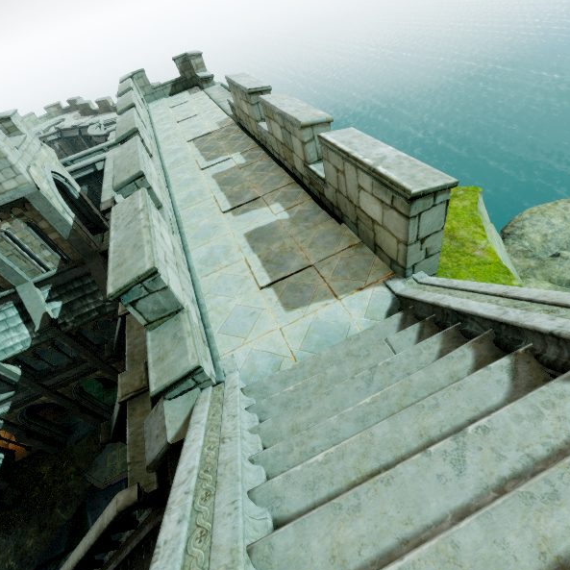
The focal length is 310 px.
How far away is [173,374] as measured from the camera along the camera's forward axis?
11.3 ft

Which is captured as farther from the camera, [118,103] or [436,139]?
[436,139]

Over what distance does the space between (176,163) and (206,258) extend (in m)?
4.94

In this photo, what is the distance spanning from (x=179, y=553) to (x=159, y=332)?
8.71 ft

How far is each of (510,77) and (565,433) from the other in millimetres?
102437

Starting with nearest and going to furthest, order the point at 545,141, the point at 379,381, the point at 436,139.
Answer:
1. the point at 379,381
2. the point at 545,141
3. the point at 436,139

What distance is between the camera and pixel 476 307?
9.18ft

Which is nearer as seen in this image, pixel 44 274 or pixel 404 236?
pixel 404 236

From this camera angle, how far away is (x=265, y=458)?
2335mm

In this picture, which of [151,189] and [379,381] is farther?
[151,189]

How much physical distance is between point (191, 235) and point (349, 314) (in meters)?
3.76

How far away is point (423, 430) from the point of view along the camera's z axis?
201cm

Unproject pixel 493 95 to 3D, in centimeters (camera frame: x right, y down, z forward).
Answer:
(4944, -4485, 7227)

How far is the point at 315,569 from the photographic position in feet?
4.89

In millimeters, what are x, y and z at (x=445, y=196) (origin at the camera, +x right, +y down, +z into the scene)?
(1831, -1008, 3486)

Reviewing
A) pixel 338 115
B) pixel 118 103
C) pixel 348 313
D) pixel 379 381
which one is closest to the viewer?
pixel 379 381

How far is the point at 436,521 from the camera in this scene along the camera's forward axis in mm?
1508

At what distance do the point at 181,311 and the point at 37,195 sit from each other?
40.9 ft

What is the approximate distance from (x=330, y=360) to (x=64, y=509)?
23.3 m

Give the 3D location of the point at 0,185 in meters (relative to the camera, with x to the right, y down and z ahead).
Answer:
(-10.76, -3.75, 11.71)

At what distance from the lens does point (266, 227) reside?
5.87m

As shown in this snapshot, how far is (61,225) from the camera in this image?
43.6 ft

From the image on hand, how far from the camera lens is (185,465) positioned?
94.9 inches
